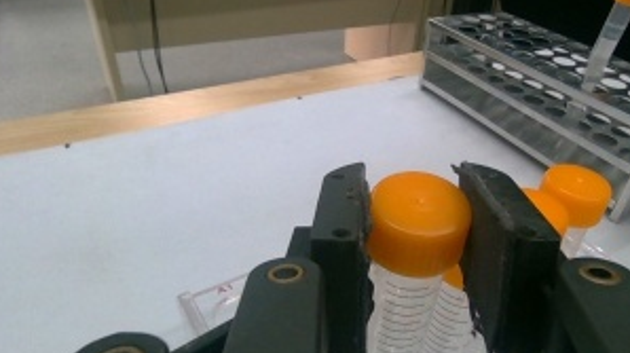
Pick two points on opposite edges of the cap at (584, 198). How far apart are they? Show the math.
Real size ≈ 2.1 cm
Opposite edges: (559, 166), (601, 219)
Apparent size = √((601 - 559)² + (219 - 166)²) = 68 px
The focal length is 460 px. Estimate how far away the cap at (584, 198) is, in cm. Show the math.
Distance = focal length · real size / apparent size = 460 · 2.1 / 68 = 14.2 cm
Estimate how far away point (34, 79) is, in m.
1.99
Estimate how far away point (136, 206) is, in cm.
30.3
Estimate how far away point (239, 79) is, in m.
2.15
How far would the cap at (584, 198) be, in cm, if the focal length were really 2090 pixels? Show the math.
Distance = focal length · real size / apparent size = 2090 · 2.1 / 68 = 64.5 cm
